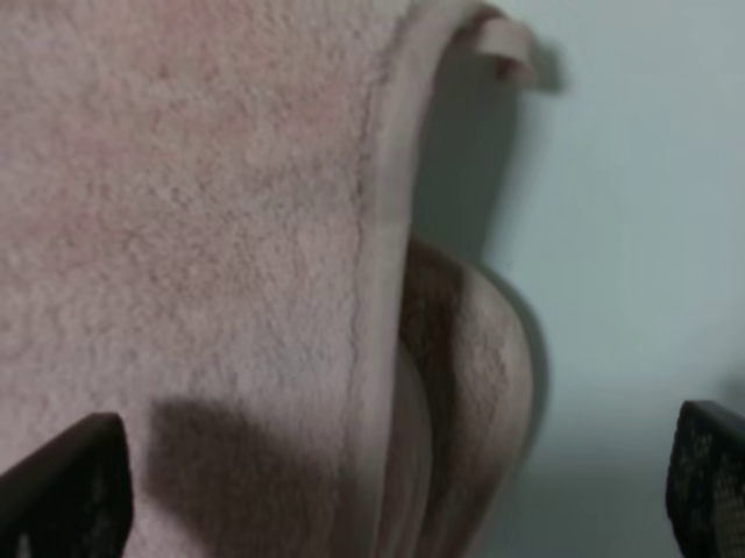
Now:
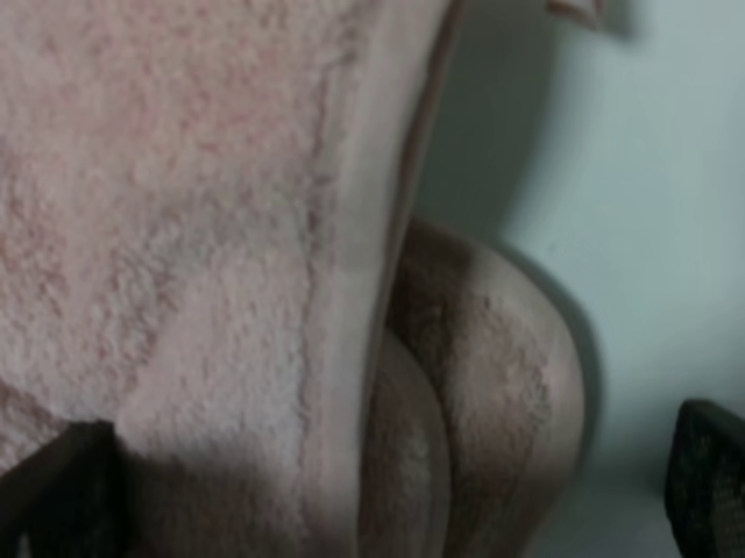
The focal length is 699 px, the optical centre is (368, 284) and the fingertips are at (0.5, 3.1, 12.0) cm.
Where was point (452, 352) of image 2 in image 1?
[432, 338]
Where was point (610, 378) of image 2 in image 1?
[554, 371]
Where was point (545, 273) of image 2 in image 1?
[507, 285]
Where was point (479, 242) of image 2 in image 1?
[456, 255]
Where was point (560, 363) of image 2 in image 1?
[513, 344]
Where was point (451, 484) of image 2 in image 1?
[432, 447]
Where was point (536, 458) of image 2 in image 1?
[496, 423]
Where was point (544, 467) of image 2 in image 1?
[502, 431]
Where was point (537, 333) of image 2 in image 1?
[496, 322]
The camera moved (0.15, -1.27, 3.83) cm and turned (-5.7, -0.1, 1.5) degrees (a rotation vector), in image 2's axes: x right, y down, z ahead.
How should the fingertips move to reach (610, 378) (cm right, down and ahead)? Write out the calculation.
In image 1: (554, 371)
Lens distortion: small
Without the rotation = (554, 371) rotated by (5.7, 0.1, -1.5) degrees = (555, 296)
Shift in y = 296 - 378 = -82 px
Pixels from centre = 296 - 284 = 12 px
Depth = (focal length × move down - pixels from centre × move ahead) / shift = (699 × (-1.27) - 12 × 3.83) / (-82) = (-887.73 - 45.96) / (-82) = -933.69 / (-82) = 11.4 cm
Right of the camera = (x - centre x) × depth / focal length = (610 - 368) × 11.4 / 699 = 3.9 cm
Down from the camera = (y - centre y) × depth / focal length = (378 - 284) × 11.4 / 699 = 1.5 cm
From the fingertips = (right, down, depth) - fingertips = (3.9, 1.5, 11.4) - (0.5, 3.1, 12.0) = (3.4, -1.6, -0.6) cm
If I closed now, would that point be between the fingertips? maybe
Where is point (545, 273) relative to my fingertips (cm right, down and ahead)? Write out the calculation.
In image 1: (507, 285)
Lens distortion: small
Without the rotation = (507, 285) rotated by (5.7, 0.1, -1.5) degrees = (508, 212)
Shift in y = 212 - 273 = -61 px
Pixels from centre = 212 - 284 = -72 px
Depth = (focal length × move down - pixels from centre × move ahead) / shift = (699 × (-1.27) - (-72) × 3.83) / (-61) = (-887.73 - (-275.76)) / (-61) = -611.97 / (-61) = 10.0 cm
Right of the camera = (x - centre x) × depth / focal length = (545 - 368) × 10.0 / 699 = 2.5 cm
Down from the camera = (y - centre y) × depth / focal length = (273 - 284) × 10.0 / 699 = -0.2 cm
From the fingertips = (right, down, depth) - fingertips = (2.5, -0.2, 10.0) - (0.5, 3.1, 12.0) = (2.0, -3.3, -2.0) cm
If I closed now, would that point be between the fingertips? no
